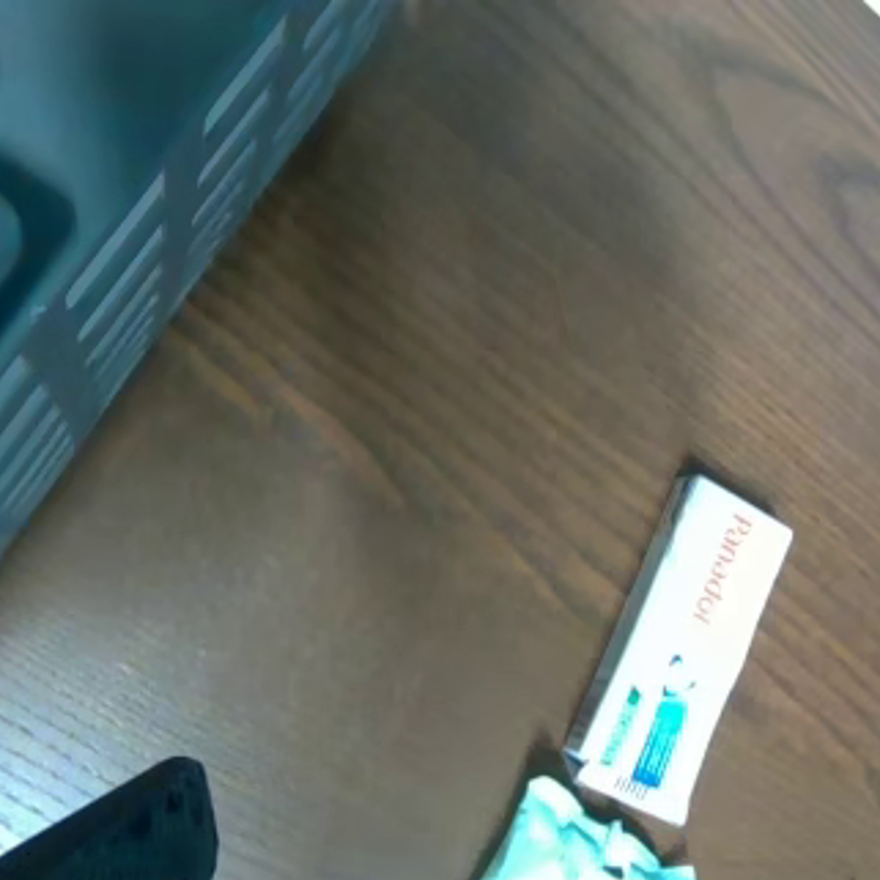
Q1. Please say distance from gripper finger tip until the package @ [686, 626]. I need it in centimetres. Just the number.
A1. 26.2

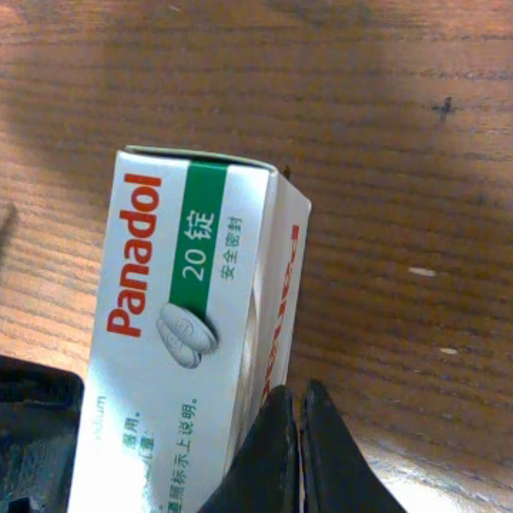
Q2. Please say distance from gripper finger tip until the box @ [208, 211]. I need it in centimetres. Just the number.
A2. 5.3

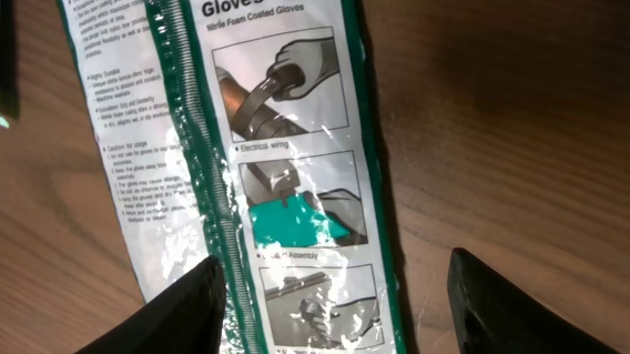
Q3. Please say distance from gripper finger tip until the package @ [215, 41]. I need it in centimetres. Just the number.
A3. 10.2

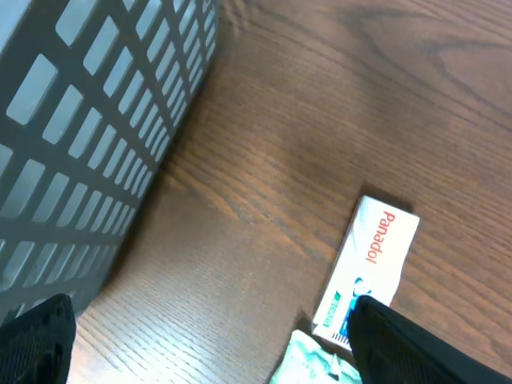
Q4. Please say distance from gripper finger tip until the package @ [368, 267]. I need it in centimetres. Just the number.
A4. 24.5

